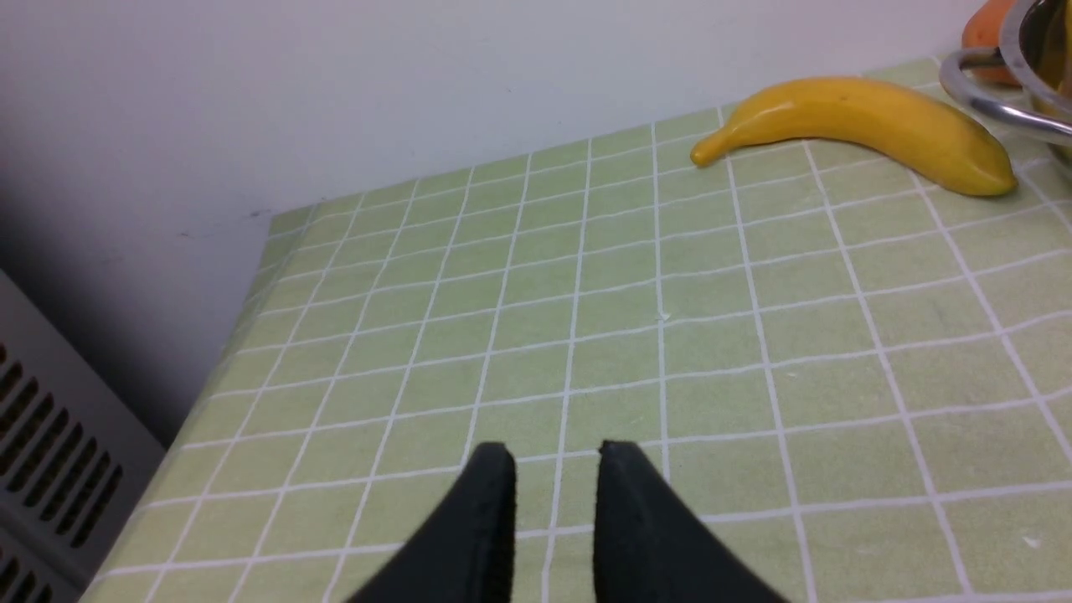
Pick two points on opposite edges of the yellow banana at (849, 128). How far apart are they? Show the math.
Actual span ≈ 16.0 cm
Edges: (730, 116), (1001, 145)
Apparent span = √((1001 - 730)² + (145 - 116)²) = 273 px
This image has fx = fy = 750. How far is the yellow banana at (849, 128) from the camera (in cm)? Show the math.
Distance = focal length × actual span / apparent span = 750 × 16.0 / 273 = 44.0 cm
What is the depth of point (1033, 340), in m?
0.298
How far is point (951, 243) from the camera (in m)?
0.357
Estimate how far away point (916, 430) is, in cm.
28.5
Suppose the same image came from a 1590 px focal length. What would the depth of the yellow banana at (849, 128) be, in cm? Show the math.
Distance = focal length × actual span / apparent span = 1590 × 16.0 / 273 = 93.2 cm
